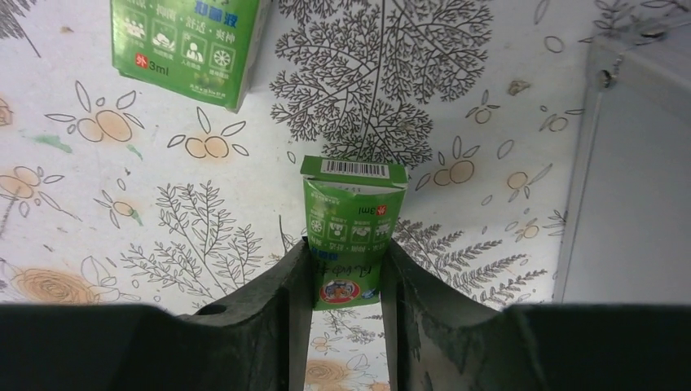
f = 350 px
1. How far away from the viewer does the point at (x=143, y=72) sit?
9.9 centimetres.
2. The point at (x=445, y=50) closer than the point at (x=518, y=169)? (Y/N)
Y.
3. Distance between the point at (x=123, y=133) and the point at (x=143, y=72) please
4.2 centimetres.
